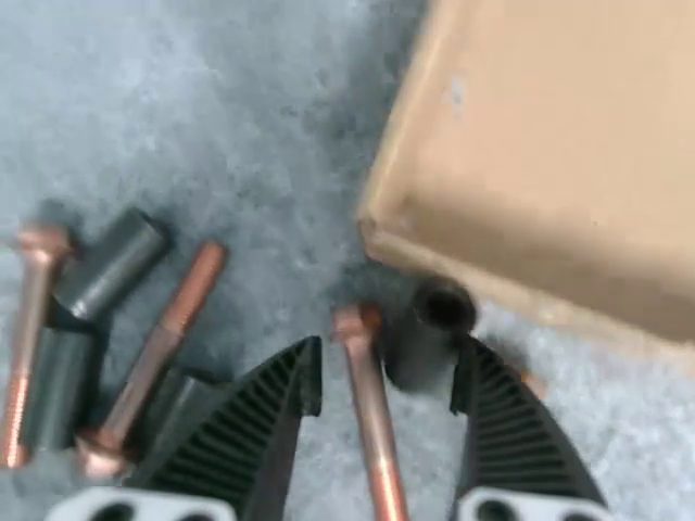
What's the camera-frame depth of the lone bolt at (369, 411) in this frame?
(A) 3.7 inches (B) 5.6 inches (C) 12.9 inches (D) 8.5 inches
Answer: (B) 5.6 inches
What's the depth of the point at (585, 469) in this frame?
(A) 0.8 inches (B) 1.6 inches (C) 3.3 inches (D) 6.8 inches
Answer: (C) 3.3 inches
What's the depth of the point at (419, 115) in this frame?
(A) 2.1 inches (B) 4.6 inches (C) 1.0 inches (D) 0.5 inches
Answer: (B) 4.6 inches
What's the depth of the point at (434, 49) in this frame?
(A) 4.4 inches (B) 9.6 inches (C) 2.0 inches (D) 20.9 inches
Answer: (A) 4.4 inches
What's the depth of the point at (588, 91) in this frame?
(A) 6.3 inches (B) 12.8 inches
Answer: (A) 6.3 inches
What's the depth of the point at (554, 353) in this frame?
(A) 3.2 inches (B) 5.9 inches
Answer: (B) 5.9 inches
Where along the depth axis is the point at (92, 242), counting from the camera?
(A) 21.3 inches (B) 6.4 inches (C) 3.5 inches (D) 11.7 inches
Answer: (B) 6.4 inches
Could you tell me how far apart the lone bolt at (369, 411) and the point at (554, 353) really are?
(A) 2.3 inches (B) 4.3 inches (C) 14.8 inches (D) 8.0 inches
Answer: (A) 2.3 inches
